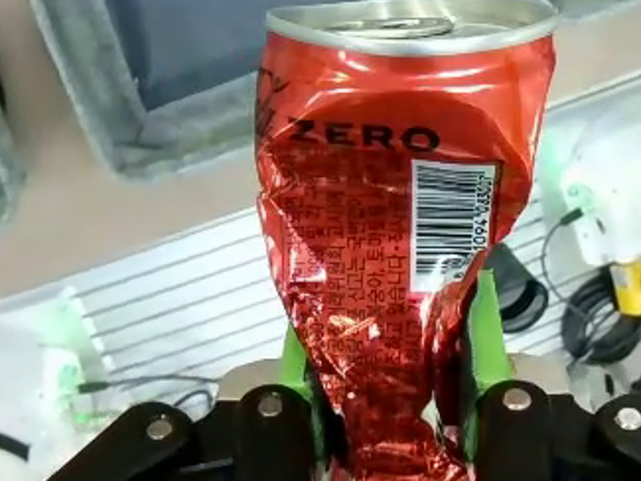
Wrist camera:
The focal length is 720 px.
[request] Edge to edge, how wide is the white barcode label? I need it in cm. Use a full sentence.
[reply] The span of the white barcode label from edge to edge is 1.3 cm.
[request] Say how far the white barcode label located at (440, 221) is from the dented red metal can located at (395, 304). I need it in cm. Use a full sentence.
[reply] Going straight from the white barcode label to the dented red metal can covers 1.6 cm.
